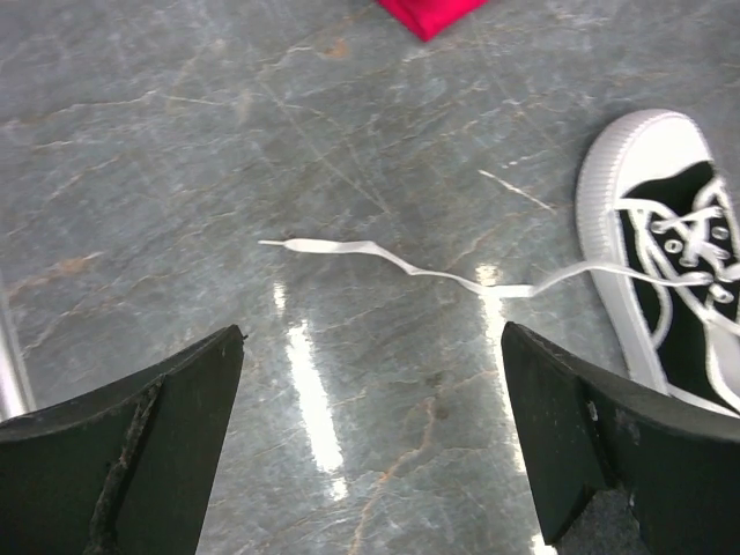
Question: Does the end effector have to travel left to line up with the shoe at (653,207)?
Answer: no

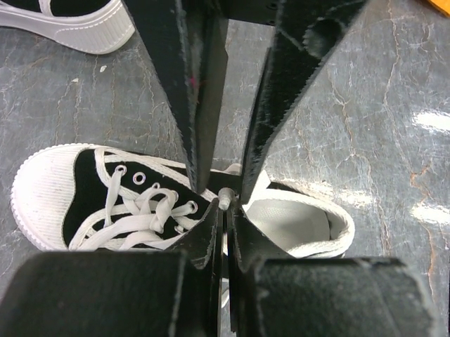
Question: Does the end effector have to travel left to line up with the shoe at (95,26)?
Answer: yes

